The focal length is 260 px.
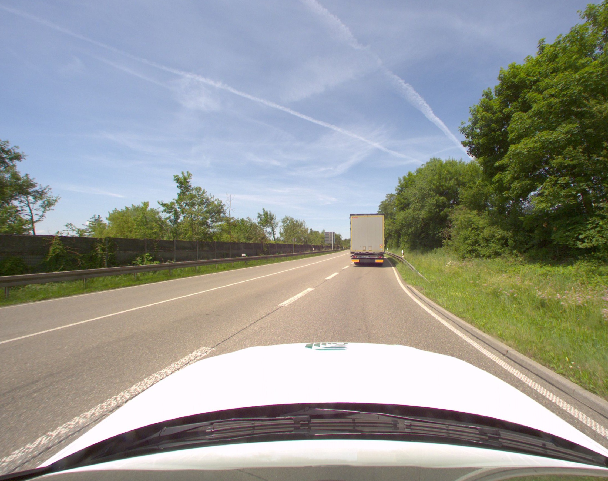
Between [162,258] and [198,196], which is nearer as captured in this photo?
[162,258]

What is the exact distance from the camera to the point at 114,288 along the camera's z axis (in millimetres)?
10798

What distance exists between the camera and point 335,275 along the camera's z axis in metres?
13.9

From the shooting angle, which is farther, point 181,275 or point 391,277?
point 181,275

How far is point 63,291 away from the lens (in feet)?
31.1

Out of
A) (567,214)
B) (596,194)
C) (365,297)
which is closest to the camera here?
(365,297)

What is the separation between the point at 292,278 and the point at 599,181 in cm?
1443

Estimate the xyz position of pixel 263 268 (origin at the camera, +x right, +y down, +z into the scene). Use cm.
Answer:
(-291, 207, 1974)

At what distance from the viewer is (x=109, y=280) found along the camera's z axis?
11625mm

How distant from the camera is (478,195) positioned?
24.8 meters

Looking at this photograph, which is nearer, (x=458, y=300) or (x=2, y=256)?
(x=458, y=300)

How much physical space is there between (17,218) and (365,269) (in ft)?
59.2

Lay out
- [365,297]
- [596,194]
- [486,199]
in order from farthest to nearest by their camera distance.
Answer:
[486,199] > [596,194] > [365,297]

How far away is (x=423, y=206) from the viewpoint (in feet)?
96.8

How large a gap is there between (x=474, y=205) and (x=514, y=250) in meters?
8.28

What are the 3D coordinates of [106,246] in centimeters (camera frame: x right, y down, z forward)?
(-876, 26, 1239)

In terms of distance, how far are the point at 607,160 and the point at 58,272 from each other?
21.9 meters

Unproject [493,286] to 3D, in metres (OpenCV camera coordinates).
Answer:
(5.78, 1.39, 7.57)

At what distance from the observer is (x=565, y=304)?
16.6 feet

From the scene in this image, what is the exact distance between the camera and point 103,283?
1128 centimetres

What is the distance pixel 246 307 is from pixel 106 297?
565 centimetres

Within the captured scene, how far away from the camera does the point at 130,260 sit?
1361 cm

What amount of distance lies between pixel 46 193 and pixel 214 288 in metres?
10.3
